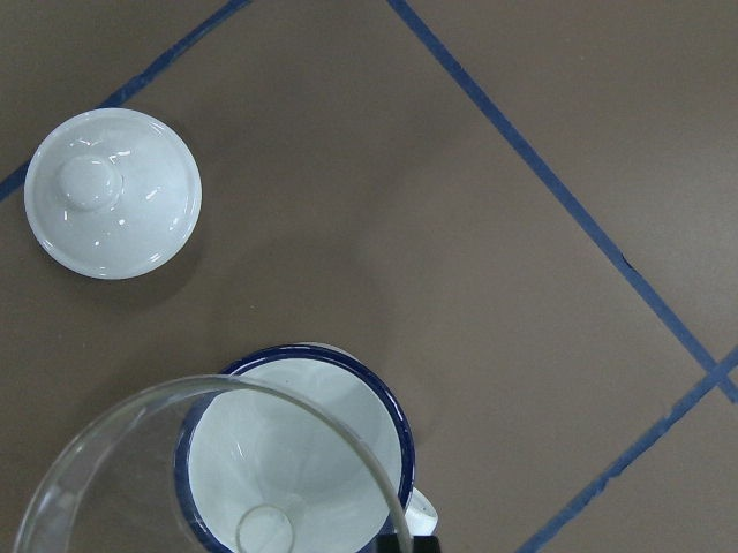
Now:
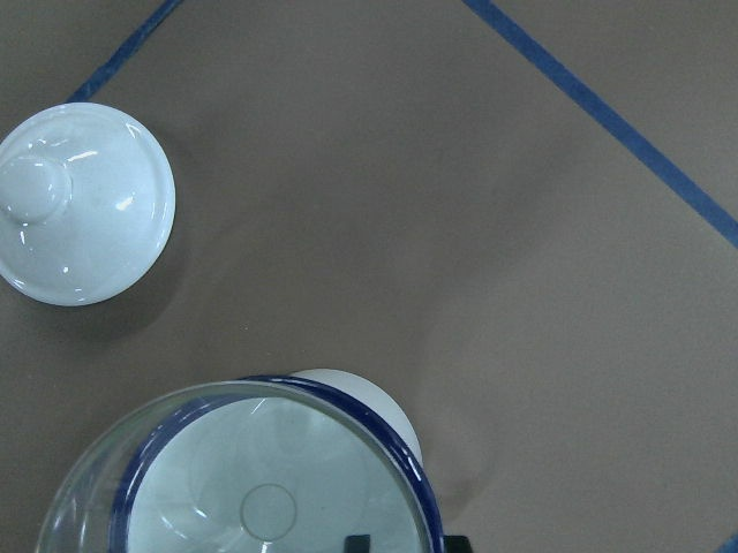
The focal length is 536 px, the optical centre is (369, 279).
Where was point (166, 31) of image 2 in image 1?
[197, 53]
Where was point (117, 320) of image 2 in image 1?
[143, 293]
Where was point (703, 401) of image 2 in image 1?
[589, 379]
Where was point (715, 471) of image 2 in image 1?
[592, 429]
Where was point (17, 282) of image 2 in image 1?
[62, 257]
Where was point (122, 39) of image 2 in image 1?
[158, 55]
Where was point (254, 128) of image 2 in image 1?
[269, 145]
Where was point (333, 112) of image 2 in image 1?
[335, 139]
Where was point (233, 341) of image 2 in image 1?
[242, 316]
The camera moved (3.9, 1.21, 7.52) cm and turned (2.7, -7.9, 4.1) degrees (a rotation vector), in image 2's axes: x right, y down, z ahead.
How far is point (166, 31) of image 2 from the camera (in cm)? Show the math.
Match in image 1: (197, 53)
Lens distortion: small
Without the rotation = (197, 53) rotated by (-2.7, 7.9, -4.1) degrees = (264, 99)
Disparity in x = 264 - 166 = 98 px
Pixels from centre = 264 - 369 = -105 px
Depth = (focal length * move right - pixels from centre * move ahead) / disparity = (536 * 3.9 - (-105) * 7.52) / 98 = (2090.4 - (-789.6)) / 98 = 2880 / 98 = 29.4 cm
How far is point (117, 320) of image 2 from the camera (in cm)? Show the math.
Match in image 1: (143, 293)
Lens distortion: small
Without the rotation = (143, 293) rotated by (-2.7, 7.9, -4.1) degrees = (228, 330)
Disparity in x = 228 - 117 = 111 px
Pixels from centre = 228 - 369 = -141 px
Depth = (focal length * move right - pixels from centre * move ahead) / disparity = (536 * 3.9 - (-141) * 7.52) / 111 = (2090.4 - (-1060.32)) / 111 = 3150.72 / 111 = 28.4 cm
